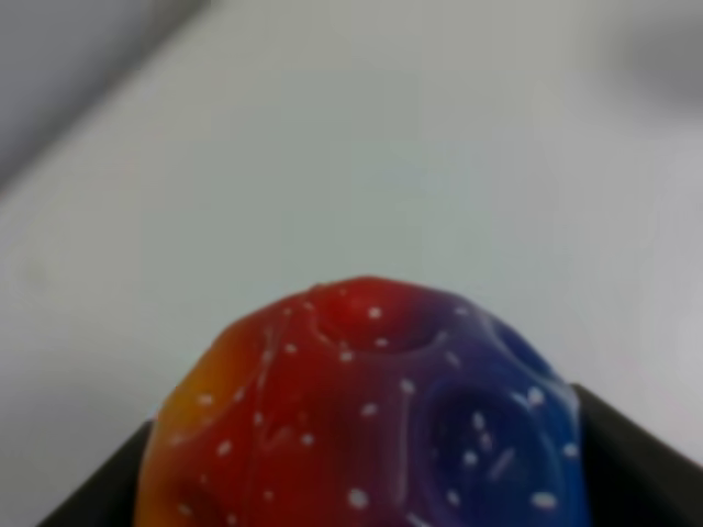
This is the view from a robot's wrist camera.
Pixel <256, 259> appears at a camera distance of 282 mm.
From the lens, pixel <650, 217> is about 284 mm away.
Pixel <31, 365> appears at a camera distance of 279 mm.
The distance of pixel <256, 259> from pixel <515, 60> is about 144 mm.
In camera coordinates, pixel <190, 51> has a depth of 297 mm.
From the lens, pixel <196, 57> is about 297 mm away.
